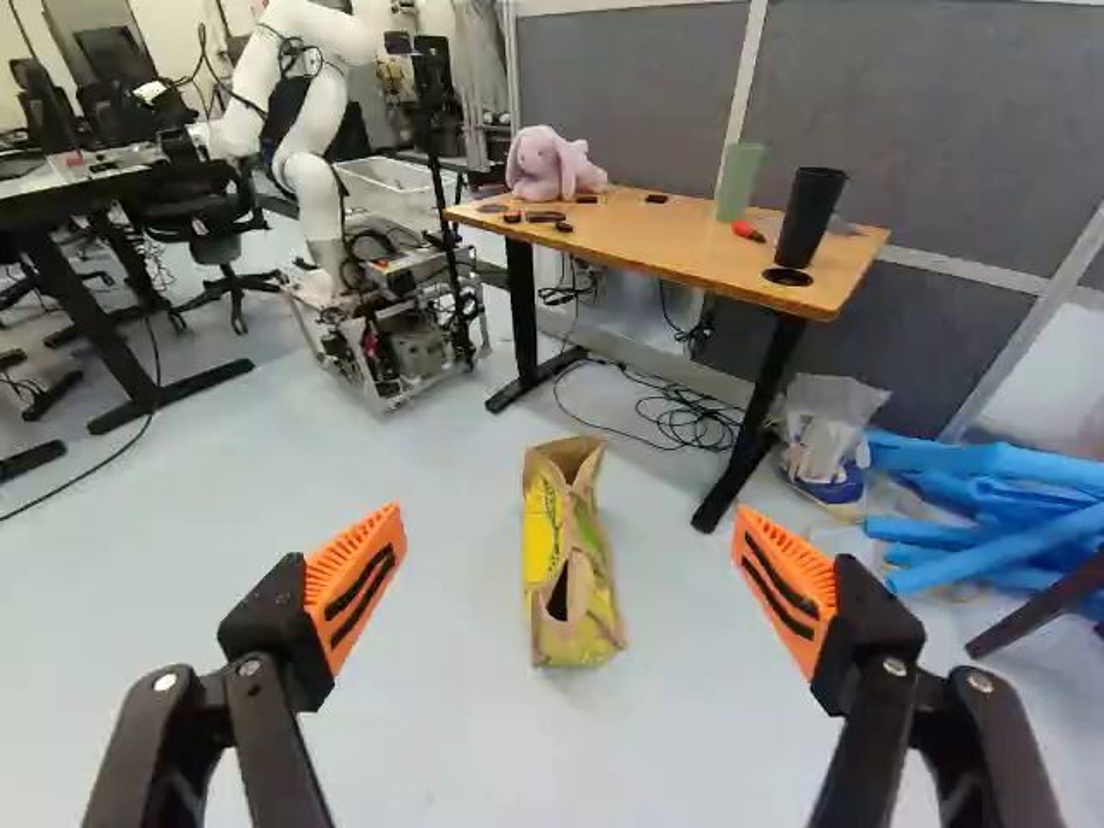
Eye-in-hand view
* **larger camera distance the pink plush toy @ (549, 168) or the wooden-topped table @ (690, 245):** the pink plush toy
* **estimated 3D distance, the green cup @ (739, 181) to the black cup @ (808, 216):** 32.9 cm
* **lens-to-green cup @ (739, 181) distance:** 101.1 cm
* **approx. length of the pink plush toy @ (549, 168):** 26.2 cm
